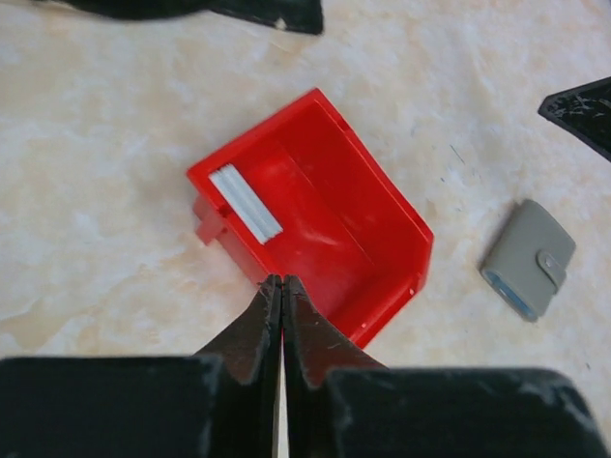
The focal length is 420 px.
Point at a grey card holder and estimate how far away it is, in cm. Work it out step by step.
Position in the image: (524, 266)
Endpoints: (499, 241), (563, 281)
Size in the image = √((563 - 499)² + (281 - 241)²) = 75 px
Physical size ≈ 7.9 cm
Depth = focal length × physical size / size in the image = 420 × 7.9 / 75 = 44.2 cm
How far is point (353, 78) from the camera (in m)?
0.414
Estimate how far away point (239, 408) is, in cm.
4.5
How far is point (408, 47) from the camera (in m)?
0.449
